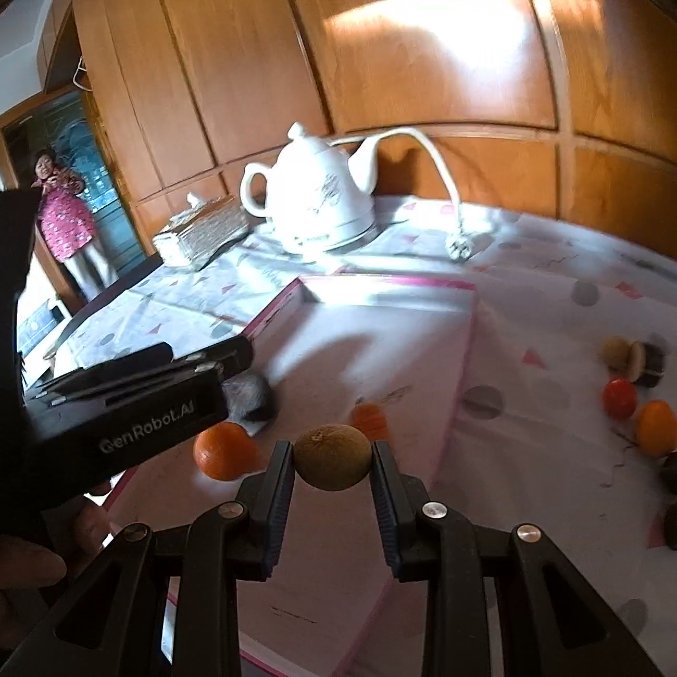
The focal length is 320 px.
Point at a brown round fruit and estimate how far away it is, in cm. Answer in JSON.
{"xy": [332, 457], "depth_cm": 10.6}
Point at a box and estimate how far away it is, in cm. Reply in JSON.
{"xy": [390, 297], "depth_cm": 29.7}
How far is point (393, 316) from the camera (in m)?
0.29
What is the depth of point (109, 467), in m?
0.07
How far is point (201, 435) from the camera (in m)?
0.19
